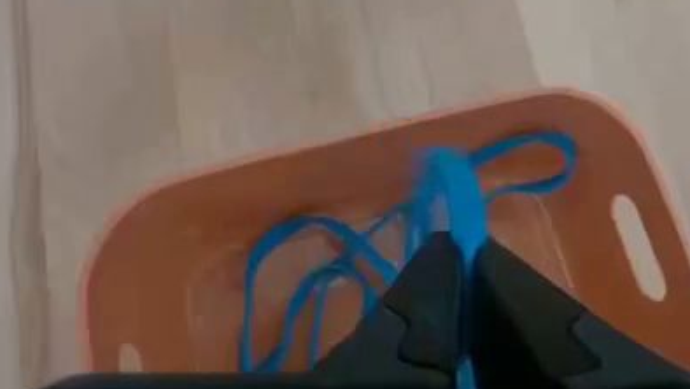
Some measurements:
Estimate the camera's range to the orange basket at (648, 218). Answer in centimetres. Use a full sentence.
The orange basket at (648, 218) appears at a camera distance of 15.9 centimetres.
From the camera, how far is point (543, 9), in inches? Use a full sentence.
From where the picture was taken, point (543, 9) is about 9.0 inches away.
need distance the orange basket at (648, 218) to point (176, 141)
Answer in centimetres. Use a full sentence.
Measured in 3D, the distance from the orange basket at (648, 218) to point (176, 141) is 15.9 centimetres.
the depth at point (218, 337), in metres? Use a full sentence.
Looking through the camera, point (218, 337) is about 0.193 metres away.
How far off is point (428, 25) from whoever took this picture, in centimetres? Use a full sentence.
From the viewpoint of this photo, point (428, 25) is 22.5 centimetres away.
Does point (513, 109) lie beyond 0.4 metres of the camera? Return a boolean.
False
